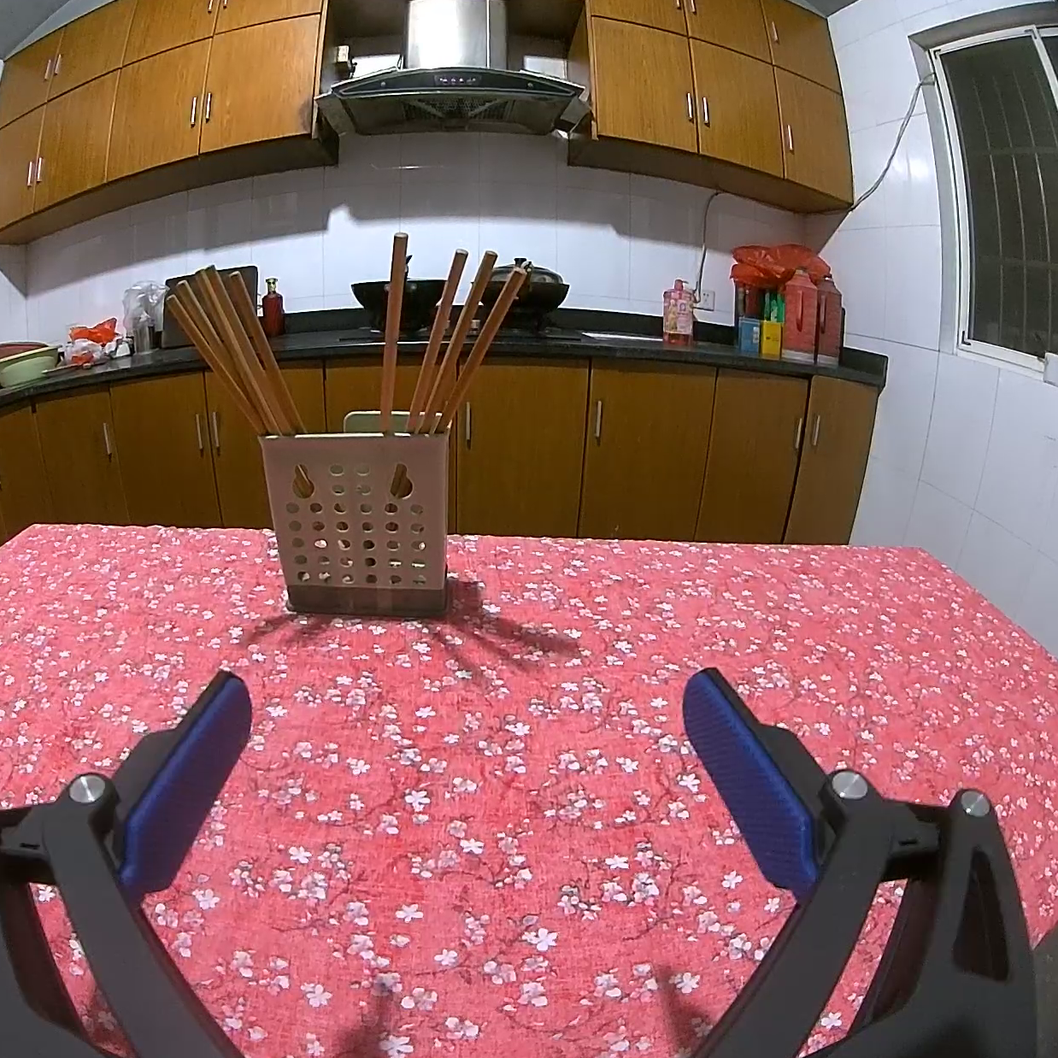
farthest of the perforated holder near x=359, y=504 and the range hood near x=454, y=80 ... range hood
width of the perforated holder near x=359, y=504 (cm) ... 12.8
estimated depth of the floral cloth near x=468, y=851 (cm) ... 21.2
